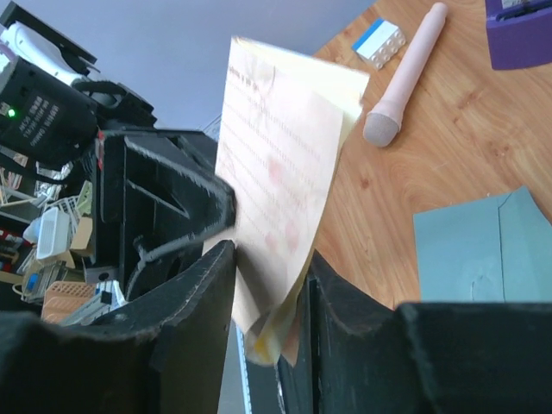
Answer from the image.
**Question:** Find any folded sheet. Give the pixel, then the depth in mm.
**Answer:** x=281, y=147, 113 mm

